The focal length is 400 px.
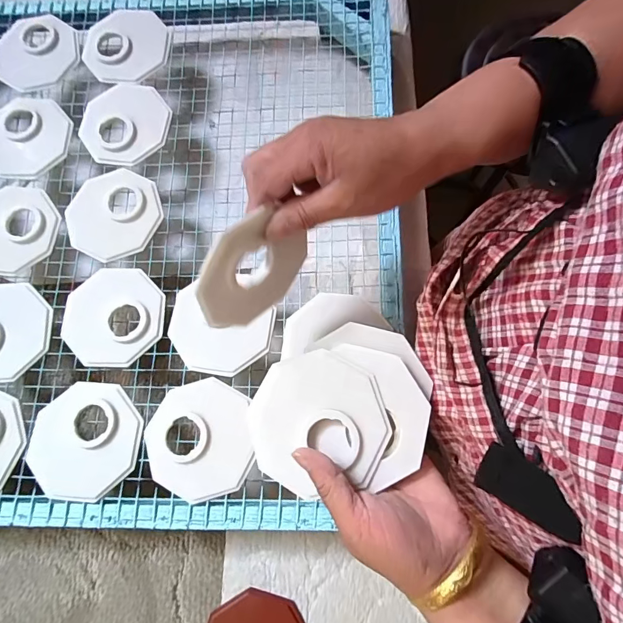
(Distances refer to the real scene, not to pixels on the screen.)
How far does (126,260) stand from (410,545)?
14.36 inches

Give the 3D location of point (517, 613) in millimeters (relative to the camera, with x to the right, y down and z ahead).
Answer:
(123, 180, 244)

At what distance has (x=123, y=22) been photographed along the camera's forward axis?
48.0 cm

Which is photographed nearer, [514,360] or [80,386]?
[514,360]

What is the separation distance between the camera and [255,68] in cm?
46.6

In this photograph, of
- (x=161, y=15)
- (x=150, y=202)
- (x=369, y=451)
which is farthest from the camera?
(x=161, y=15)

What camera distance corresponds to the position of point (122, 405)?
37.5 centimetres

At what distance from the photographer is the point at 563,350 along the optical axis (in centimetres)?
18.1

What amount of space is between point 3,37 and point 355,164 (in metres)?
0.521

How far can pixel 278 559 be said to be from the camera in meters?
0.395

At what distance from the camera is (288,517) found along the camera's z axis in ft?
1.150

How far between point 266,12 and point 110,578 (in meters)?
0.654

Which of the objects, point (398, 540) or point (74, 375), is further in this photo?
point (74, 375)

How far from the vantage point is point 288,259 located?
33.0cm

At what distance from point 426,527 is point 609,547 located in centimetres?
11.9

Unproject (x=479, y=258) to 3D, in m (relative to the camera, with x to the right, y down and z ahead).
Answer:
(0.110, -0.035, 0.266)

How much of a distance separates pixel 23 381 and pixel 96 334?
0.274 feet

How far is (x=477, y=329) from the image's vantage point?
291 mm

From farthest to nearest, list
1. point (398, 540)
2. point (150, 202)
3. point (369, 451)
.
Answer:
point (150, 202), point (369, 451), point (398, 540)

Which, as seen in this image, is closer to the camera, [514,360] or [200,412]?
[514,360]

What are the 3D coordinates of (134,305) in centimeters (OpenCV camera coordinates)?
(-17.8, -0.6, 39.9)

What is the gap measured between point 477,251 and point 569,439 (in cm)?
13.5

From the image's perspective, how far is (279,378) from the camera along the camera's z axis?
0.310m
